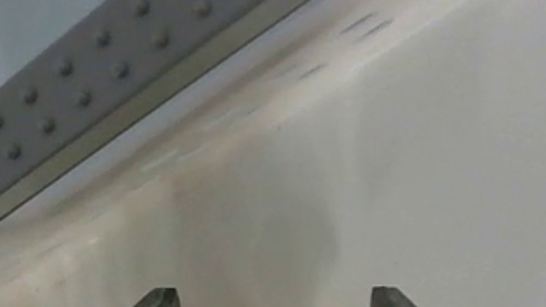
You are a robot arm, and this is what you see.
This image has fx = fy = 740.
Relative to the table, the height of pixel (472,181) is 0.000 m.
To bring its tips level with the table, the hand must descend 0.028 m.
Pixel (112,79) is 0.083 m above the table.
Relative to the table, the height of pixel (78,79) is 0.083 m.
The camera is 0.163 m above the table.
